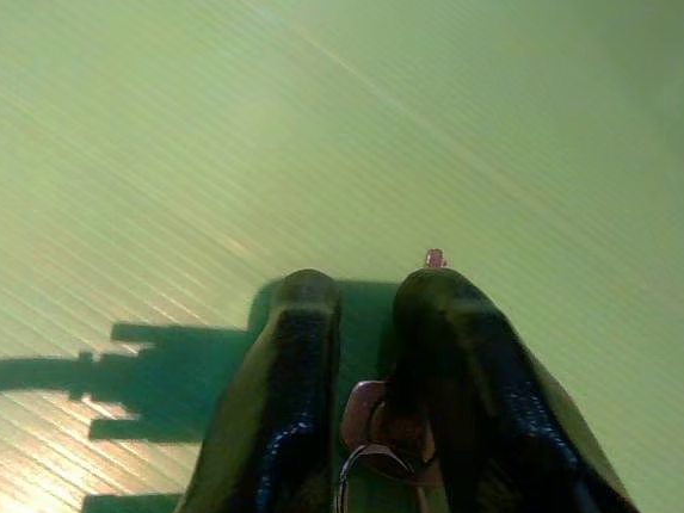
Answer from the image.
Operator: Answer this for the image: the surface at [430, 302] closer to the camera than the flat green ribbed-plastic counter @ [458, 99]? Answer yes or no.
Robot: yes
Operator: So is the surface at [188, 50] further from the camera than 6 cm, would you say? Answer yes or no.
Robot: yes
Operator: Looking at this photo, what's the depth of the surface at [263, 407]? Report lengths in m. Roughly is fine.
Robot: ~0.06 m
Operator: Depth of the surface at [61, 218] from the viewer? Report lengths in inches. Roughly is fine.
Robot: ~4 in
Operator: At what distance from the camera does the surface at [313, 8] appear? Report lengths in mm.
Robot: ~137 mm
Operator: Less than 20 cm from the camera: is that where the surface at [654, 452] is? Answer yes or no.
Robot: yes
